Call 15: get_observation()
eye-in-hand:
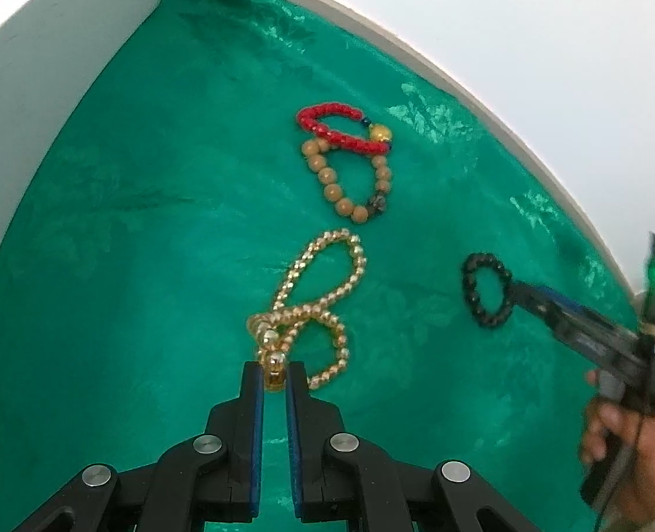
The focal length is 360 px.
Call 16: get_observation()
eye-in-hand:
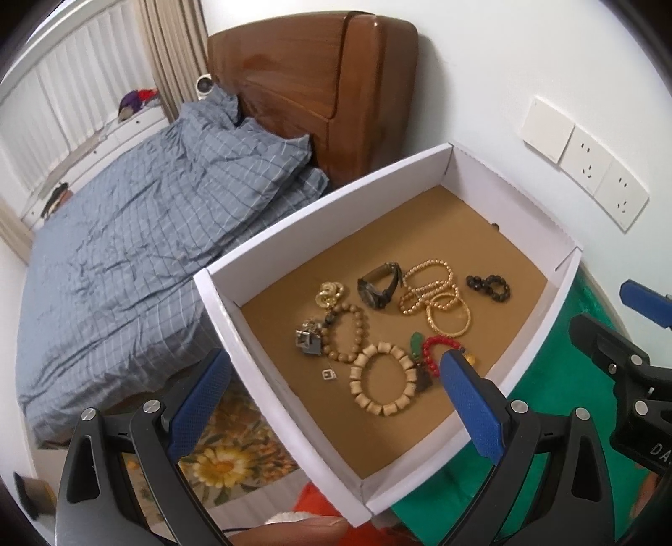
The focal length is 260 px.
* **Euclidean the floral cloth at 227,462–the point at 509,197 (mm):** 1297
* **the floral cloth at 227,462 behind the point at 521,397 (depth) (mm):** 575
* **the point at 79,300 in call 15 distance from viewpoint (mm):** 135
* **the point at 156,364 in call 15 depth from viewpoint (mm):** 146
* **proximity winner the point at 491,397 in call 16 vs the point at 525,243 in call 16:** point at 491,397 in call 16
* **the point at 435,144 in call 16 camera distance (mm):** 518
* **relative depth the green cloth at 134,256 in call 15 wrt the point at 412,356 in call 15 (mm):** -73
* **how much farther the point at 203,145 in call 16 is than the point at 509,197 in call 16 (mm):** 622
